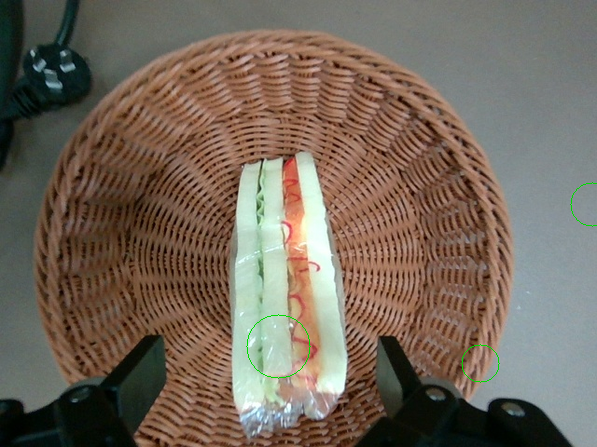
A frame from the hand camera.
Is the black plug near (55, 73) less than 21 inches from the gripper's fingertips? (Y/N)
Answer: Y
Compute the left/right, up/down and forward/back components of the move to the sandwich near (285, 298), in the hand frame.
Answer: right: 0.2 inches, up: 0.7 inches, forward: 0.4 inches
